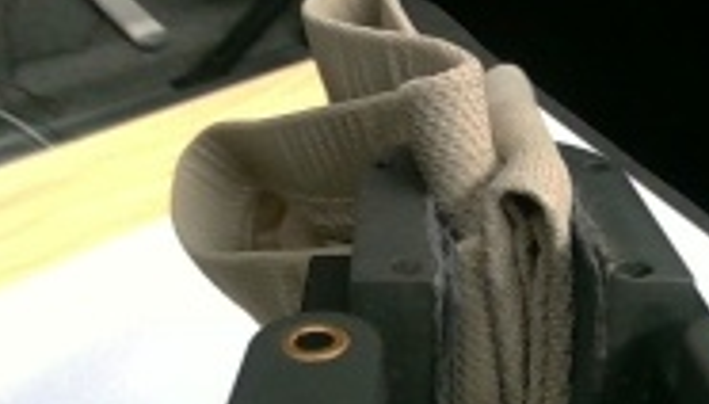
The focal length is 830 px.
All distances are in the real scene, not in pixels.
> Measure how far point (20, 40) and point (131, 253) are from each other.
1.29 m
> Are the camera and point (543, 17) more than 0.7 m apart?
yes
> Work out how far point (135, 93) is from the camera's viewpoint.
1.57 m
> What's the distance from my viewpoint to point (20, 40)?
1.59 m
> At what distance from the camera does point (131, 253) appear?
0.45 m
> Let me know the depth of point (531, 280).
0.09 m
